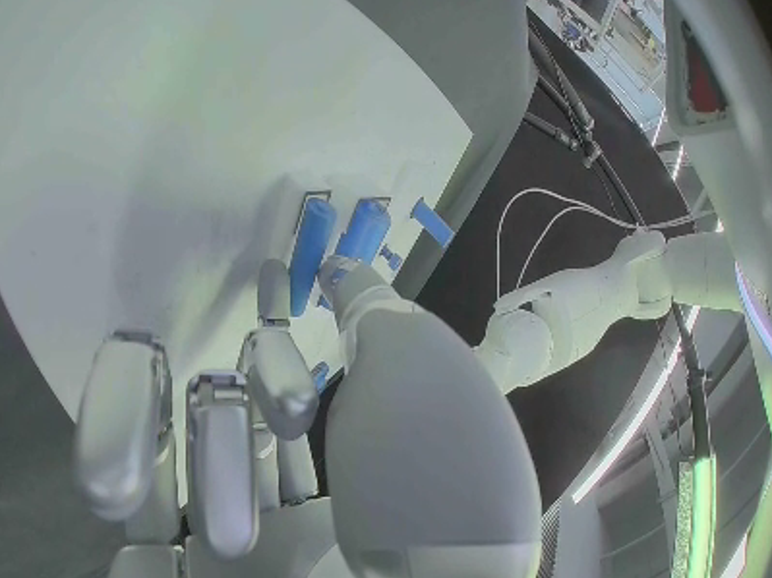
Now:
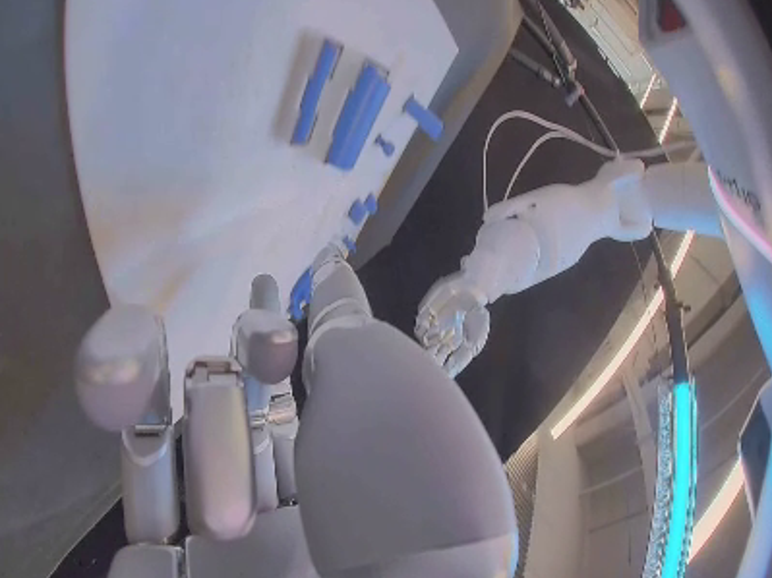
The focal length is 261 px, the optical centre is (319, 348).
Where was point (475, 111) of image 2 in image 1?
[489, 185]
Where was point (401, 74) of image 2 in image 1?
[406, 187]
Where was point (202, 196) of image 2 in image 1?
[184, 362]
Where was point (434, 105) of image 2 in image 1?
[443, 199]
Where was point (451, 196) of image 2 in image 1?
[467, 273]
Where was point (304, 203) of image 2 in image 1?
[303, 330]
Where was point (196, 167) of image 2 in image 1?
[173, 343]
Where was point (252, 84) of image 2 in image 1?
[225, 256]
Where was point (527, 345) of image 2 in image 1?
[545, 419]
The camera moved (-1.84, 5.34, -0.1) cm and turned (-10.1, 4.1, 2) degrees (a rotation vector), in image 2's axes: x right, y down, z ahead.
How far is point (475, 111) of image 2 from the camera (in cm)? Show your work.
Same point in image 1: (489, 185)
Lens distortion: too large to triangulate
Depth ≈ 51.3 cm
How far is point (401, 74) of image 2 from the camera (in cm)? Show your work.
Same point in image 1: (406, 187)
Lens distortion: too large to triangulate
Depth ≈ 17.9 cm
